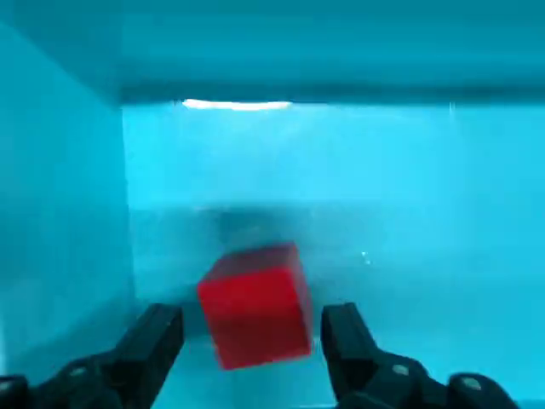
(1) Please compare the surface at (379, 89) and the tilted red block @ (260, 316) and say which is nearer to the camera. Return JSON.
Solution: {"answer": "tilted red block @ (260, 316)"}
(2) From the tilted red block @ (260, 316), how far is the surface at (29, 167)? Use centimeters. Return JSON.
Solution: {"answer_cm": 10.6}
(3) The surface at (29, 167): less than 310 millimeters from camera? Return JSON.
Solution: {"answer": true}
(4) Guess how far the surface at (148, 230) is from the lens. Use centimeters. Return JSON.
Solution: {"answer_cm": 20.7}
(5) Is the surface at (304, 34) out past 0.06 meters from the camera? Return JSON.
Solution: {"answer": true}
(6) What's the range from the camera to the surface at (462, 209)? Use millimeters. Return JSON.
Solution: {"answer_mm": 215}
